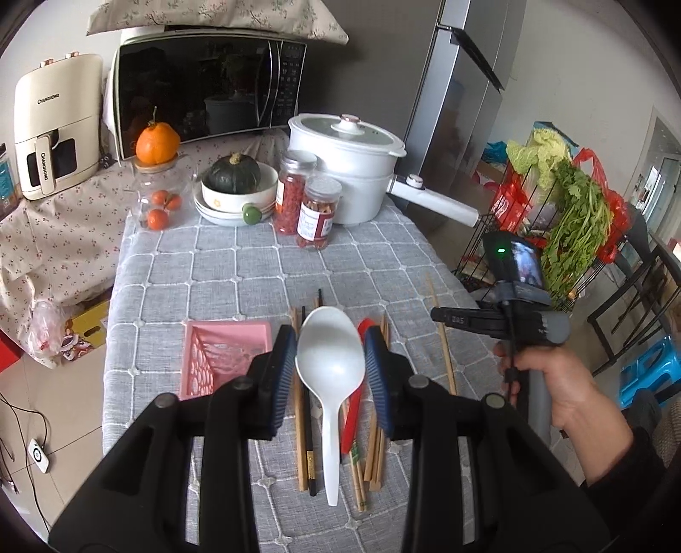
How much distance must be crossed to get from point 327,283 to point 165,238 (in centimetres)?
29.6

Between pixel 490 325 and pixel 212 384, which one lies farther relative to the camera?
pixel 212 384

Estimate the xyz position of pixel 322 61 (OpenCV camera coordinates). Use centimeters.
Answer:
(-2.1, -66.5, 64.7)

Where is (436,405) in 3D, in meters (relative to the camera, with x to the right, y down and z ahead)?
(0.031, 0.040, 0.064)

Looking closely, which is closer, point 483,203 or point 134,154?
point 134,154

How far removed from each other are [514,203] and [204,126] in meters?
0.673

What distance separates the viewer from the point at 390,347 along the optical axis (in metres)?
0.338

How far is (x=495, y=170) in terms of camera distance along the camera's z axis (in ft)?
6.772

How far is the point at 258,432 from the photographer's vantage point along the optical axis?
63mm

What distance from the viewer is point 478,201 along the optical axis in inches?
71.49

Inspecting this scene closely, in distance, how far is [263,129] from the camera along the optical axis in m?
0.611

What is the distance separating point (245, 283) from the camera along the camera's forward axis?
368 millimetres

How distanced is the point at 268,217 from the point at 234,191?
84 mm

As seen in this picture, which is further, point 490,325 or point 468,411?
point 490,325

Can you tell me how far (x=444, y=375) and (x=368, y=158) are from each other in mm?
357

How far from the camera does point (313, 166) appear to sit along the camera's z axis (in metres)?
0.395

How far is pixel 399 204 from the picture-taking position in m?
0.719
